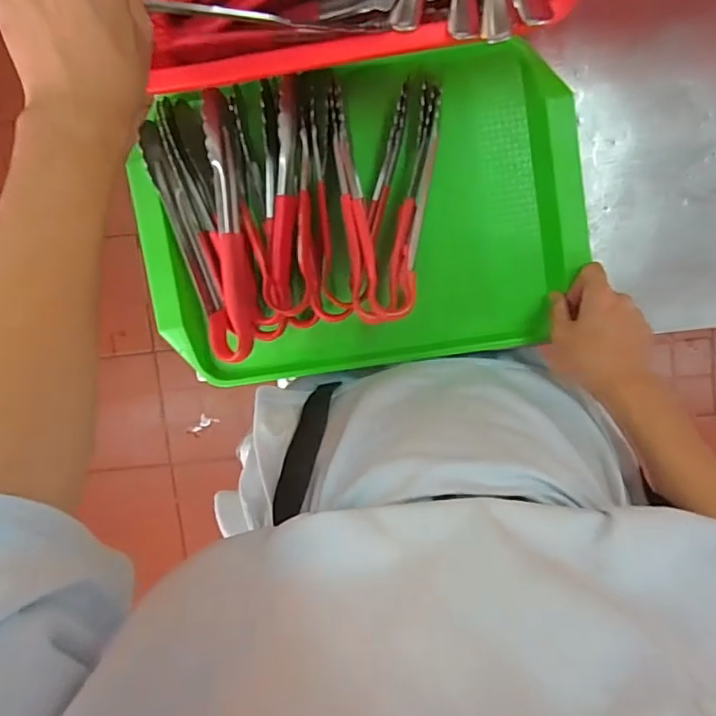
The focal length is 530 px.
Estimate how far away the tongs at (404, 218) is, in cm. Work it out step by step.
Edge pixels: (438, 84), (365, 323)
Physical size ≈ 22.4 cm
Apparent size = √((438 − 365)² + (323 − 84)²) = 250 px
Depth = focal length × physical size / apparent size = 530 × 22.4 / 250 = 47.5 cm
